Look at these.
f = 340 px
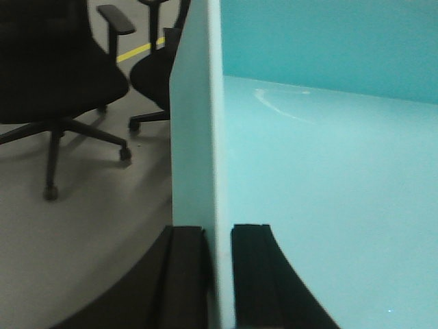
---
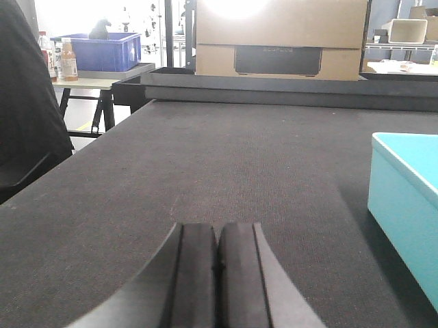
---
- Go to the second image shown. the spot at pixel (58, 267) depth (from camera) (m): 0.33
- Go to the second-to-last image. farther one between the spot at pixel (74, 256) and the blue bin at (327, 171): spot at pixel (74, 256)
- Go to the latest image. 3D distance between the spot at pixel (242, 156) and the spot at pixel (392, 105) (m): 0.60
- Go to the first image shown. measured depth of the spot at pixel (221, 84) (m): 0.12
